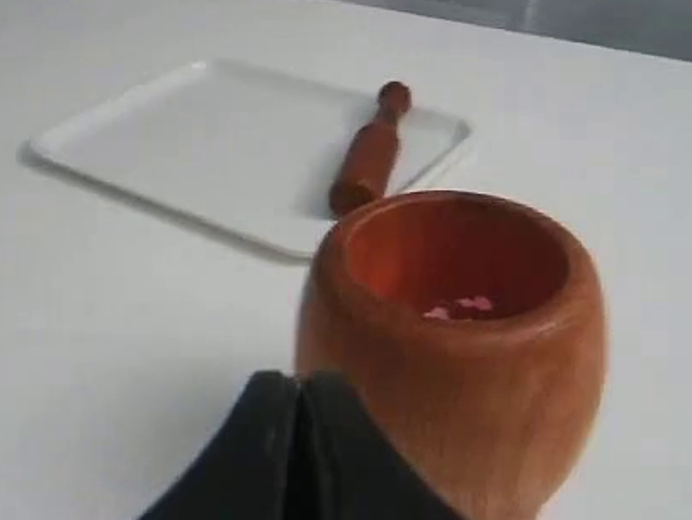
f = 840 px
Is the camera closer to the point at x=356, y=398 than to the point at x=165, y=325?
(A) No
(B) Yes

B

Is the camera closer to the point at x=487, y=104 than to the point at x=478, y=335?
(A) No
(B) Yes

A

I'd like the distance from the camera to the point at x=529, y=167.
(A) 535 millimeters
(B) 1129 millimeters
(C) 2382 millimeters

A

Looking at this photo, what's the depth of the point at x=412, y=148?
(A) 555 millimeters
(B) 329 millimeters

A

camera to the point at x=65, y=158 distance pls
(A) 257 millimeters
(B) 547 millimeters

B

